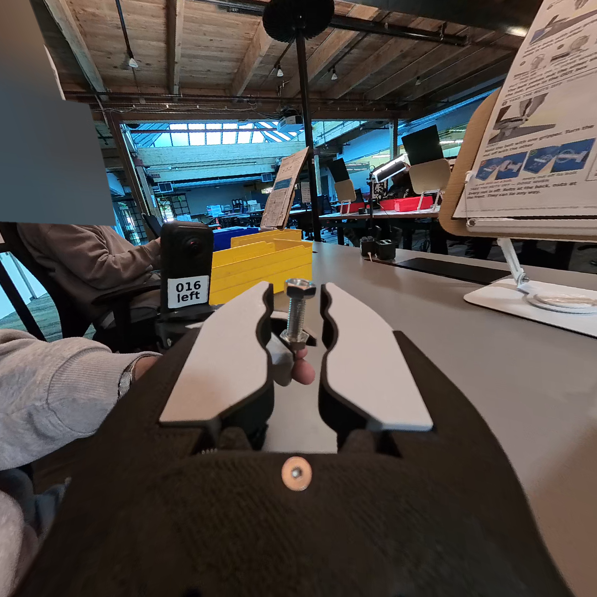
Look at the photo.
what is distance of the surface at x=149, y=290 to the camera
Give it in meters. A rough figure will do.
0.97
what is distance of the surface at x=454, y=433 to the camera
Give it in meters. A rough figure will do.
0.06
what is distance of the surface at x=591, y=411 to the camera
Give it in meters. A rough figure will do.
0.22
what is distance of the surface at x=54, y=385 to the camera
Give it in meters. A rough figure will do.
0.24
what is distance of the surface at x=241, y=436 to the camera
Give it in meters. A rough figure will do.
0.06
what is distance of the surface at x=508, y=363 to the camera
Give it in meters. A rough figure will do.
0.29
